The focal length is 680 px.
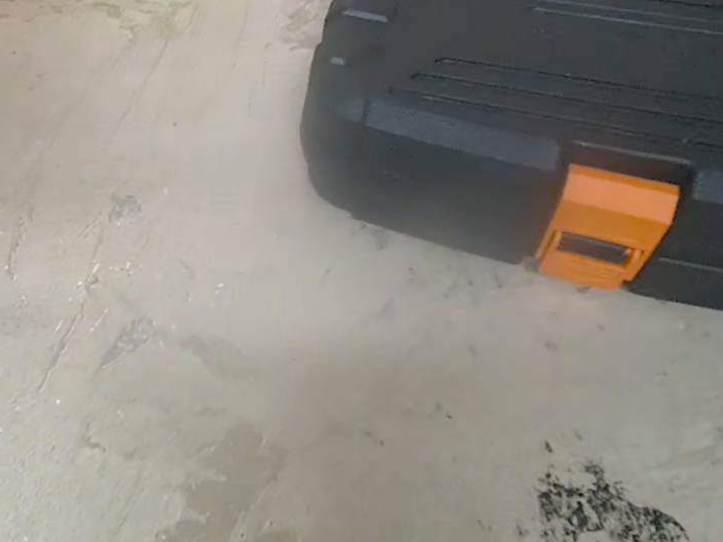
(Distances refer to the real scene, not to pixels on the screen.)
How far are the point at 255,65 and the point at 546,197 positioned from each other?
0.619ft

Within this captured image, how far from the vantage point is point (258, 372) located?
0.280 m

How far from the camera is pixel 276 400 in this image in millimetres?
275

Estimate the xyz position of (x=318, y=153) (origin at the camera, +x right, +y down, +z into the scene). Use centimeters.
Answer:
(-2.1, -4.9, 30.0)

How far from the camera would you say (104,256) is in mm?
302

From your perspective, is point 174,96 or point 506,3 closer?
point 506,3

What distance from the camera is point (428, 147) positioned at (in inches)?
10.98

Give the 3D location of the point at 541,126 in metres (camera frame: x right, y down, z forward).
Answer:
(0.064, -0.053, 0.278)

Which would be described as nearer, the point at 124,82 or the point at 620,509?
the point at 620,509

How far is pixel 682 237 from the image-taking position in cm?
28.5

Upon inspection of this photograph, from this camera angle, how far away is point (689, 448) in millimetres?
288

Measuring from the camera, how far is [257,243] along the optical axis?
317mm

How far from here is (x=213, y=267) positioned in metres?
0.306

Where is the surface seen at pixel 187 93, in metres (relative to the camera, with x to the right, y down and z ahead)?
(-0.100, -0.094, 0.370)

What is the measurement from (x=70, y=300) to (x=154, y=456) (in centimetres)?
8.0

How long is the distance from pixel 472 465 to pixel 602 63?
0.158m

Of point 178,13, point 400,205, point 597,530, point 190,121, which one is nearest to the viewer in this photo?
point 597,530

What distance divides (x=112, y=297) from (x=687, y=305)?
242 mm

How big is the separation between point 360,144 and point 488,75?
0.190ft

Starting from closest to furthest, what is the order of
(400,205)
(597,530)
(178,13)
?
(597,530), (400,205), (178,13)

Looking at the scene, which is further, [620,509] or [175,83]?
[175,83]

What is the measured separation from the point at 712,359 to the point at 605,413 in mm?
51

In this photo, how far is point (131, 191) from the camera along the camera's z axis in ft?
1.067
